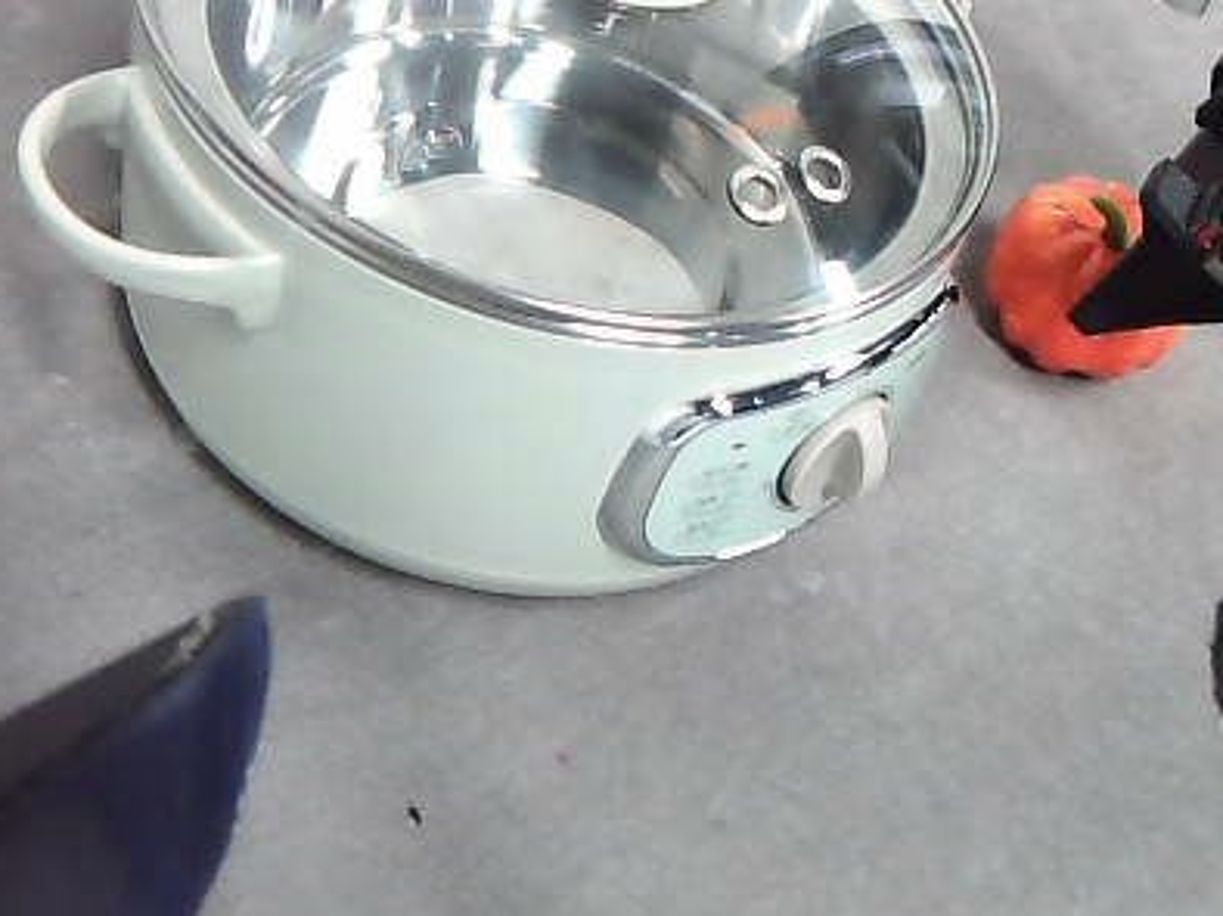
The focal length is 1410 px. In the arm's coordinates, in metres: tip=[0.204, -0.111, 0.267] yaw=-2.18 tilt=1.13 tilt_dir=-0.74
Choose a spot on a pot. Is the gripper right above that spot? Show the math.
Pot: pixel (433, 392)
Spot straight below the gripper: below the image
Error right in the image ~ -0.037 m
Error up in the image ~ 0.155 m
Image right, in the arm's axes = (cos(yaw), sin(yaw)) = (cos(-2.18), sin(-2.18)) = (-0.572, -0.820)
Image up, in the arm's axes = (-sin(yaw), cos(yaw)) = (0.820, -0.572)
Move = error right * image right + error up * image up = -0.037 * (-0.572, -0.820) + 0.155 * (0.820, -0.572) = (0.148, -0.058) m
New position = tip + move = (0.204, -0.111) + (0.148, -0.058) = (0.352, -0.169) m
Length of the move = sqrt(0.148**2 + (-0.058)**2) = 0.159 m
Lined up (within 0.02 m)? 0.159 >= 0.02, so no
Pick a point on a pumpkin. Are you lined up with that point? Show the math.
Pumpkin: pixel (1063, 262)
Spot straight below the gripper: below the image
Error right in the image ~ 0.179 m
Error up in the image ~ 0.314 m
Image right, in the arm's axes = (cos(yaw), sin(yaw)) = (cos(-2.18), sin(-2.18)) = (-0.572, -0.820)
Image up, in the arm's axes = (-sin(yaw), cos(yaw)) = (0.820, -0.572)
Move = error right * image right + error up * image up = 0.179 * (-0.572, -0.820) + 0.314 * (0.820, -0.572) = (0.155, -0.326) m
New position = tip + move = (0.204, -0.111) + (0.155, -0.326) = (0.359, -0.437) m
Length of the move = sqrt(0.155**2 + (-0.326)**2) = 0.361 m
Lined up (within 0.02 m)? 0.361 >= 0.02, so no
